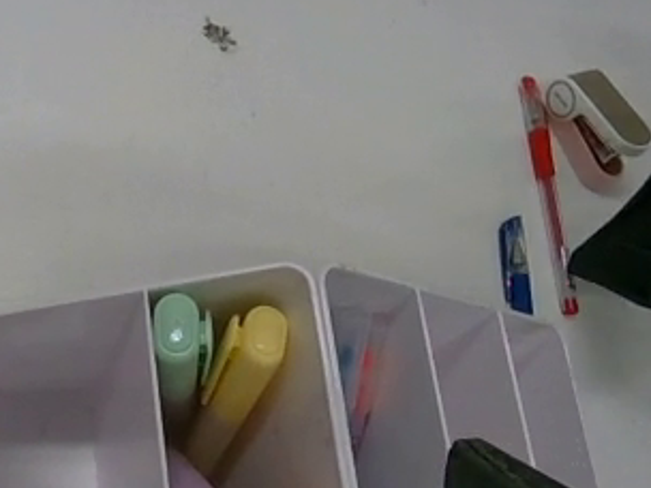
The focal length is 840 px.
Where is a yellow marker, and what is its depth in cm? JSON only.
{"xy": [253, 343], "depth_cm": 26.1}
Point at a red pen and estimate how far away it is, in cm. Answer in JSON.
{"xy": [534, 108], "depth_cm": 48.8}
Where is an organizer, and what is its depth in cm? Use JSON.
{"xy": [39, 401], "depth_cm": 34.9}
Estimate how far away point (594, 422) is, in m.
0.437
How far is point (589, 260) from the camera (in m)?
0.425
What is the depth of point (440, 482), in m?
0.278
